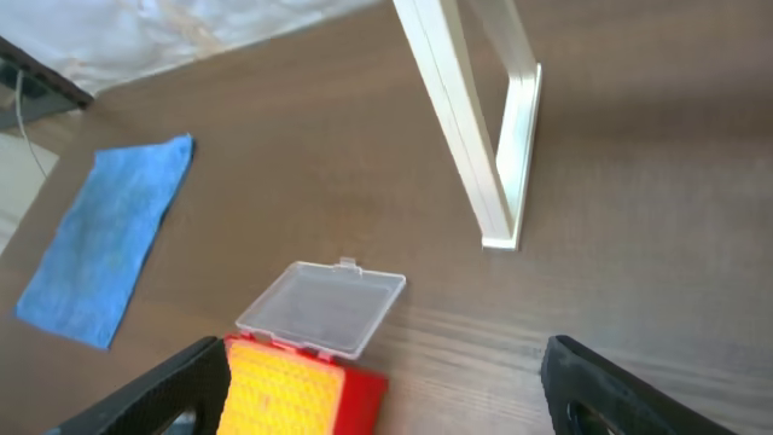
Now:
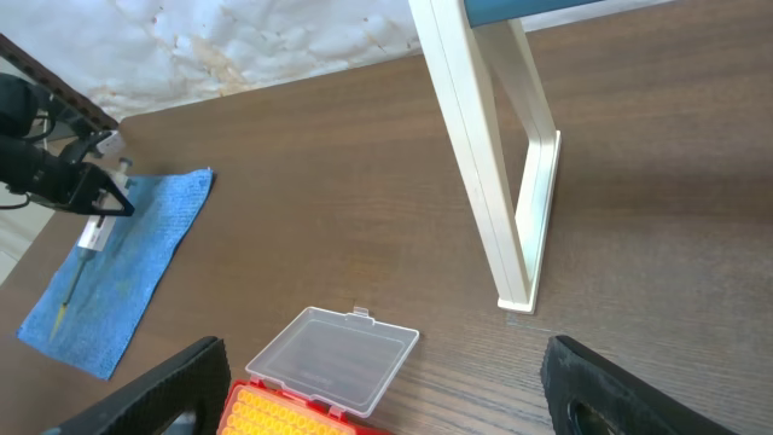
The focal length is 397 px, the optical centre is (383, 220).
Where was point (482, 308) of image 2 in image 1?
[467, 249]
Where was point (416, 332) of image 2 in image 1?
[402, 278]
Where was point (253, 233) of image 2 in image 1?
[237, 196]
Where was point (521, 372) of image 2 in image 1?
[507, 308]
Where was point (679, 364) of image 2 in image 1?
[661, 286]
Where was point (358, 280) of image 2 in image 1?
[343, 233]
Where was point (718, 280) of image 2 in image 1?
[700, 202]
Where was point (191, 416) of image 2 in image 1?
on the gripper
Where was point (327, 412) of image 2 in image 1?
[317, 357]
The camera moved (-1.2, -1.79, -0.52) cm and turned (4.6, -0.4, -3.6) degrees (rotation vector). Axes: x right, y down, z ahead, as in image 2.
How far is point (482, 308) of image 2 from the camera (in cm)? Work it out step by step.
Same point in image 1: (467, 249)
Lens distortion: small
Without the rotation = (467, 249) rotated by (-4.6, 0.4, 3.6) degrees = (468, 287)
Parallax in y = 287 − 308 = -21 px
Pixels from centre = 287 − 220 = 67 px
Depth = (focal length × move down − pixels from centre × move ahead) ÷ parallax = (397 × (-1.79) − 67 × (-0.52)) ÷ (-21) = (-710.63 − (-34.84)) ÷ (-21) = -675.79 ÷ (-21) = 32.2 cm
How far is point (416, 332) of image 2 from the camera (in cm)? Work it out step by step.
Same point in image 1: (402, 278)
Lens distortion: small
Without the rotation = (402, 278) rotated by (-4.6, 0.4, 3.6) degrees = (400, 312)
Parallax in y = 312 − 332 = -20 px
Pixels from centre = 312 − 220 = 92 px
Depth = (focal length × move down − pixels from centre × move ahead) ÷ parallax = (397 × (-1.79) − 92 × (-0.52)) ÷ (-20) = (-710.63 − (-47.84)) ÷ (-20) = -662.79 ÷ (-20) = 33.1 cm
